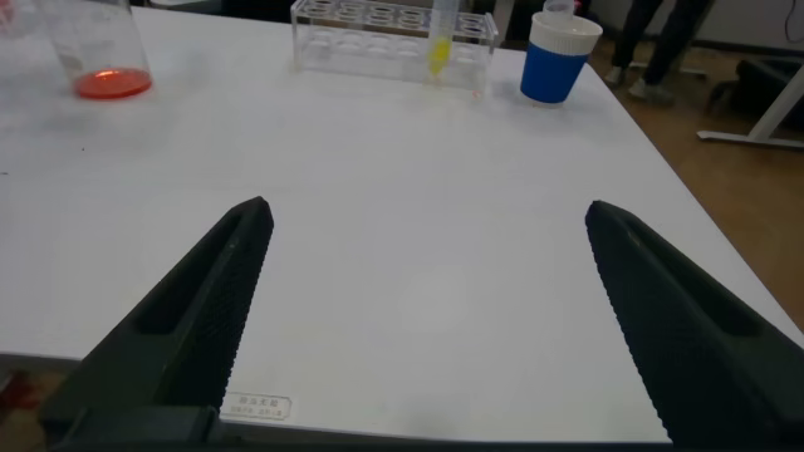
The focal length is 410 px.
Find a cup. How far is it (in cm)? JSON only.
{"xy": [562, 43], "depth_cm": 43.8}
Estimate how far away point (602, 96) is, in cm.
53.6
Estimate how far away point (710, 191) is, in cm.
172.6
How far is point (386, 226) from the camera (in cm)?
31.7
